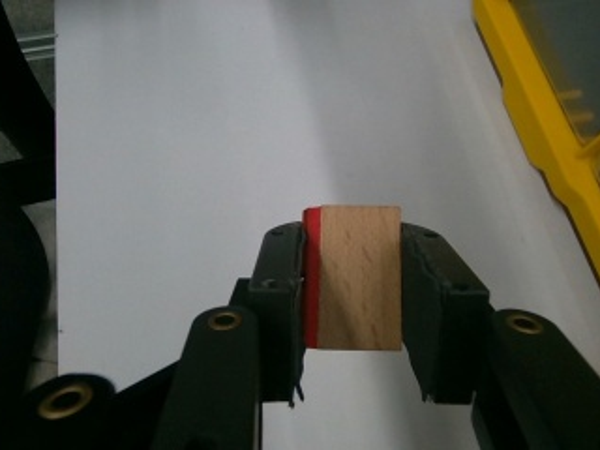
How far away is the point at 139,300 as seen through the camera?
222 mm

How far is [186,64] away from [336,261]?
238 millimetres

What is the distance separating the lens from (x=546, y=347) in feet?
0.20

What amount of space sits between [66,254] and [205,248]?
7.9 centimetres

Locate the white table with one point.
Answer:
(194, 120)

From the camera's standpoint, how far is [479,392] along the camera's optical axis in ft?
0.22

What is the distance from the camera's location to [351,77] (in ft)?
0.88

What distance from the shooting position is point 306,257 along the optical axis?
0.09 m

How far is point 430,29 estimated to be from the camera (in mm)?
280

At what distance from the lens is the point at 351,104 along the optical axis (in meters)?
0.26

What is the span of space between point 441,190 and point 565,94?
0.08 metres

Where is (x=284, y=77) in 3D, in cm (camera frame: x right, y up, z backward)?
(-1.0, 9.7, -26.9)

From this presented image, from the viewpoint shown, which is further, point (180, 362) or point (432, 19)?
point (432, 19)

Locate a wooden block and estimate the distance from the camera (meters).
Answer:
(360, 276), 0.081 meters

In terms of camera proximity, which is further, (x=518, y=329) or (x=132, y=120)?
(x=132, y=120)

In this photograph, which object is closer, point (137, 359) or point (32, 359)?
point (137, 359)

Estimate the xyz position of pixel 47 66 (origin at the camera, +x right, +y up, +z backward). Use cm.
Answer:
(-67.9, 42.7, -110.4)

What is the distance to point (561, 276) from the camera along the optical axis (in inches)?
8.69

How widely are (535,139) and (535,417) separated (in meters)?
0.23
